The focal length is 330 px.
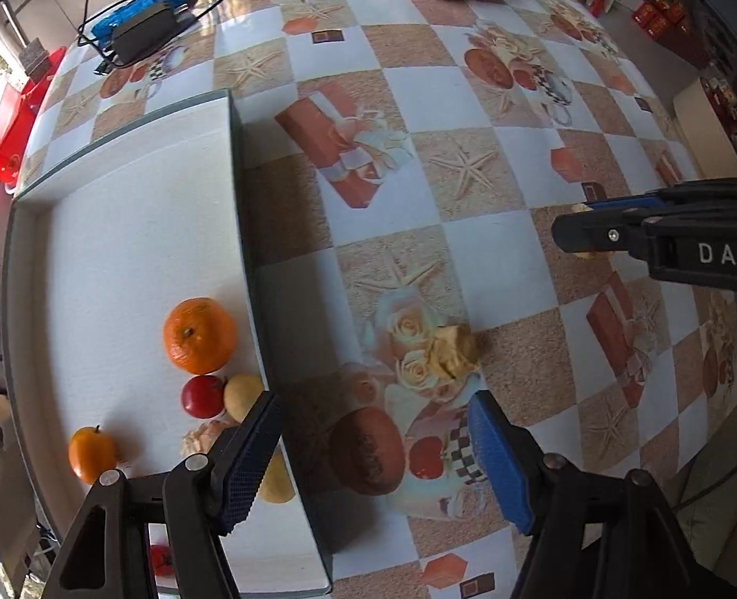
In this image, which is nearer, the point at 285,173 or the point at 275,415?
the point at 275,415

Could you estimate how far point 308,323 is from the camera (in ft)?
0.557

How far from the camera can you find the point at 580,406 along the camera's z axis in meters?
0.172

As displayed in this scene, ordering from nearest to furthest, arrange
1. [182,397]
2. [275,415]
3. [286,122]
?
[275,415]
[182,397]
[286,122]

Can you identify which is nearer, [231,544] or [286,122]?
[231,544]

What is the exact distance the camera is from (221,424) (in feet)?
0.474

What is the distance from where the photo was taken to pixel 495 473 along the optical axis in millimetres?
79

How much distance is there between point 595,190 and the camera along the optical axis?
0.197 meters

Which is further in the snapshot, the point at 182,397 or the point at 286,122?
the point at 286,122

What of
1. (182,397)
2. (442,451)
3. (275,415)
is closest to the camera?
(275,415)

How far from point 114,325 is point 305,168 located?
153 millimetres

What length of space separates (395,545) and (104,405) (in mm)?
200

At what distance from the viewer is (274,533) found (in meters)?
0.147

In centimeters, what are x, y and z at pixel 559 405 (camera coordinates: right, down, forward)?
(12.0, 6.5, 17.2)

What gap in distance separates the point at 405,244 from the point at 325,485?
0.141 meters

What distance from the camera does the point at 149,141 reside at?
163 mm

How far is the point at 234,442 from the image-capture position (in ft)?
0.257

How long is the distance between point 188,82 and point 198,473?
27.0 cm

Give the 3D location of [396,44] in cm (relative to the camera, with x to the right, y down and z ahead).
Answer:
(2.1, -20.6, 20.3)

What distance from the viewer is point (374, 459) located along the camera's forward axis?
0.161 meters

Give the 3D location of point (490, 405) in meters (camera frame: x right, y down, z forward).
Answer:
(0.039, 0.034, 0.096)

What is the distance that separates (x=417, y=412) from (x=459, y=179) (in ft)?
0.461

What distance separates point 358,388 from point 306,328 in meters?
0.042
